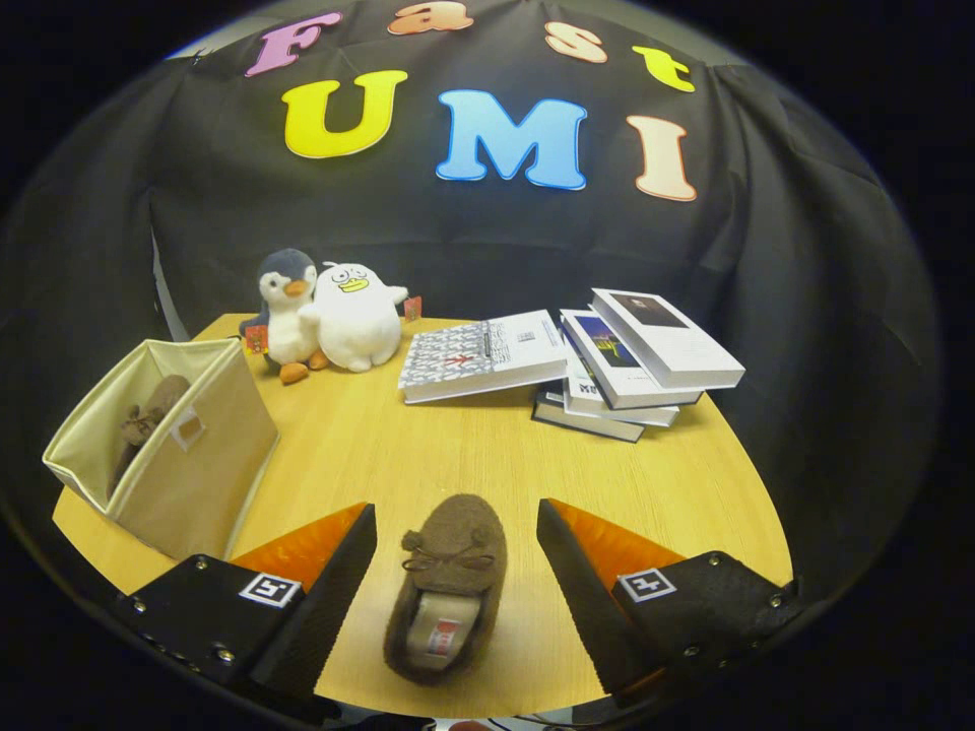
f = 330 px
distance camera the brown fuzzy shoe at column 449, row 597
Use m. About 0.231 meters
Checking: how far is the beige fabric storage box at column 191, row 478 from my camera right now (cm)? About 21.2 centimeters
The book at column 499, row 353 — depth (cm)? About 46.0 centimeters
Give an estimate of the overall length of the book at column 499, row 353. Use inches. About 9.3 inches
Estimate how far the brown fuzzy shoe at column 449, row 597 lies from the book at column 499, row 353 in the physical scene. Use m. About 0.359 meters
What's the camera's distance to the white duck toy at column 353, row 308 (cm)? About 47.6 centimeters
